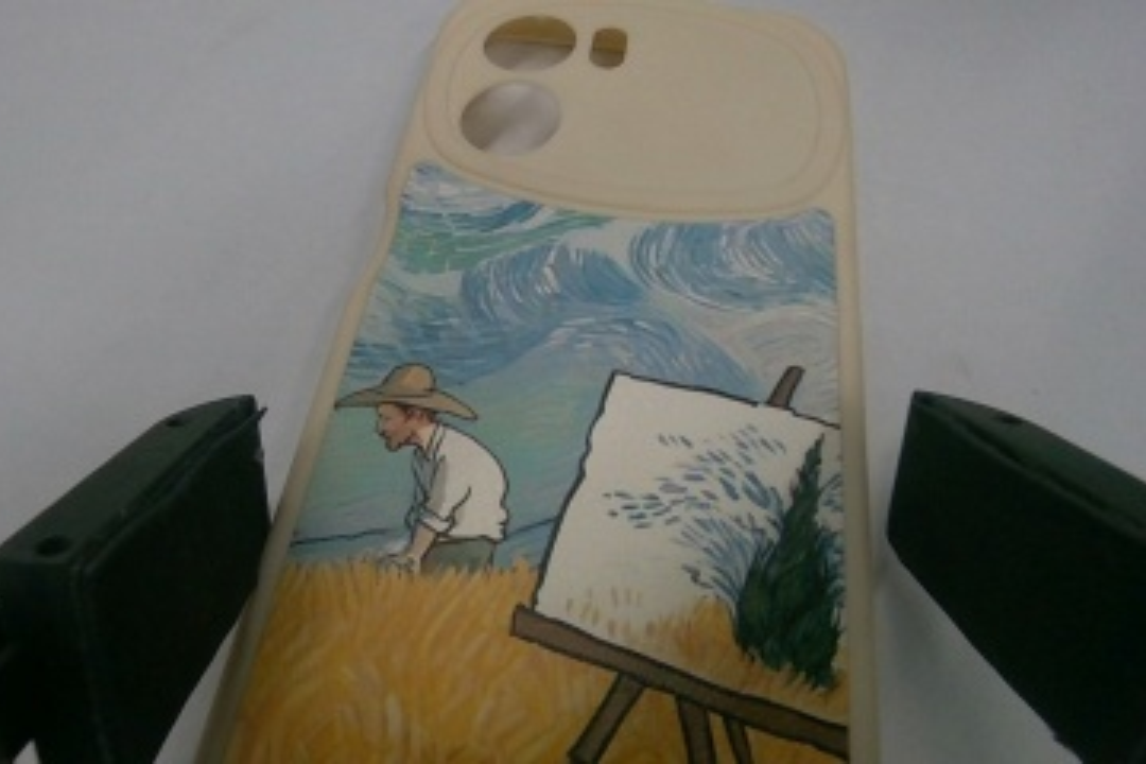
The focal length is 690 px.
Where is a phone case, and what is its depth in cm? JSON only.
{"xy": [565, 584], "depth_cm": 8.8}
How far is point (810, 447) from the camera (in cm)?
9.6
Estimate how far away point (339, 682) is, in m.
0.084
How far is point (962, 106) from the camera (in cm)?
14.3
